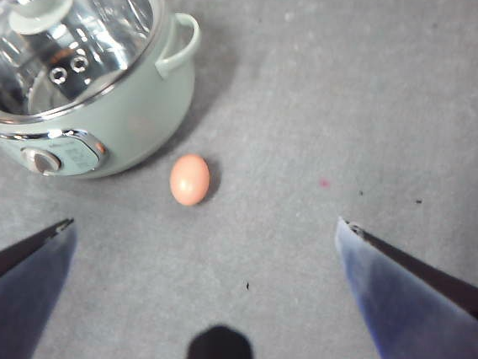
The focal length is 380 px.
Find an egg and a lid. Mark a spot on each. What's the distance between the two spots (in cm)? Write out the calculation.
Egg: pixel (190, 175), depth ≈ 39.8 cm
Lid: pixel (71, 26), depth ≈ 46.3 cm
Gap in the image plane ≈ 23.2 cm
Depth gap = 46.3 - 39.8 = 6.5 cm
Distance = sqrt(gap in the image plane^2 + depth gap^2) = sqrt(23.2^2 + 6.5^2) = 24.1 cm
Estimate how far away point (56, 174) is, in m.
0.41
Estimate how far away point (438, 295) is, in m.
0.09
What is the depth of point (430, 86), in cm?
42.8
